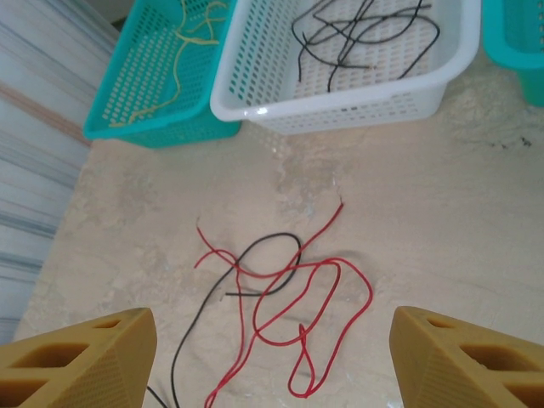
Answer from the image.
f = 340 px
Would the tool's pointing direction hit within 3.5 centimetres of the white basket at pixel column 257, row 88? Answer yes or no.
Yes.
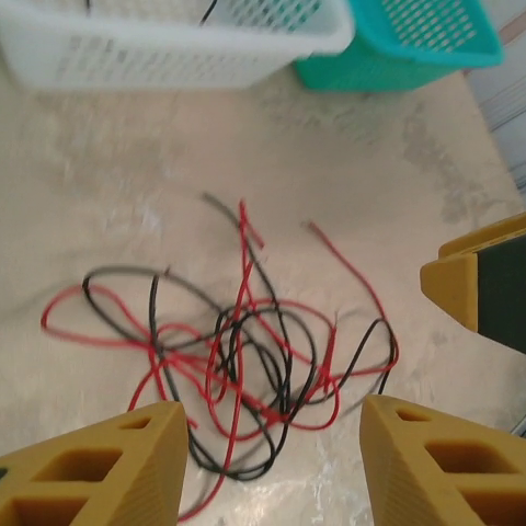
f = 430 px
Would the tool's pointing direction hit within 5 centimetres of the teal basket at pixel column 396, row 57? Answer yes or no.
No.
